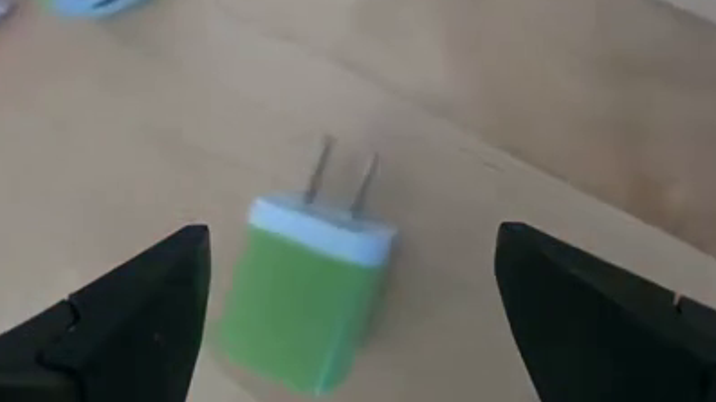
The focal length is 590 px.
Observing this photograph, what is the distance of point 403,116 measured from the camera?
155 millimetres

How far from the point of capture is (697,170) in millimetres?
140

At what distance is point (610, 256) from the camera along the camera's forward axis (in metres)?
0.146

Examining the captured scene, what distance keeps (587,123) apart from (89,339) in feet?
0.401

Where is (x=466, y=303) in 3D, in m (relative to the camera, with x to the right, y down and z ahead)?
(0.027, 0.026, 0.155)

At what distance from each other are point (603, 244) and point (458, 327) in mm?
40

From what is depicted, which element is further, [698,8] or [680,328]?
[698,8]

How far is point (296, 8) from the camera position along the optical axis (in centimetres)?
16.0

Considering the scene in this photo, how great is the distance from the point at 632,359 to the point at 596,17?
9.6 centimetres

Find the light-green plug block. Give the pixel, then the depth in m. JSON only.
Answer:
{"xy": [307, 287], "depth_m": 0.134}

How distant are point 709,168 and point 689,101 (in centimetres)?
1.6

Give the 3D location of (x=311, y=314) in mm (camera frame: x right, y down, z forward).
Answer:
(-11, 25, 134)

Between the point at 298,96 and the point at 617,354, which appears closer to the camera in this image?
the point at 617,354

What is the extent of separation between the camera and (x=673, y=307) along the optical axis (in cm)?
7.6

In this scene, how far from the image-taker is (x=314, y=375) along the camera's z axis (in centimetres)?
13.6

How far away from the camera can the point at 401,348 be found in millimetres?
159

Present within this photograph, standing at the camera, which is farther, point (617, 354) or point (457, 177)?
point (457, 177)

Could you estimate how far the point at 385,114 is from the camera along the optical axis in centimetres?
15.6
